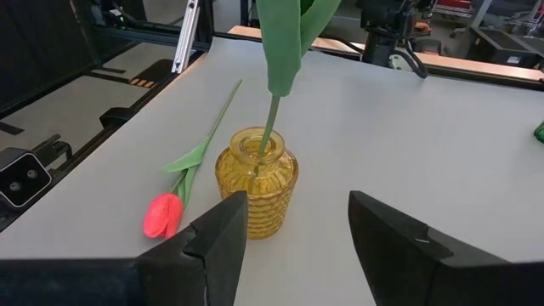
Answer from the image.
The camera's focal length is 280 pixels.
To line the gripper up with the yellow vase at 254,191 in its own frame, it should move 3cm left and 5cm down.
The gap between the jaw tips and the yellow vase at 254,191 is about 11cm.
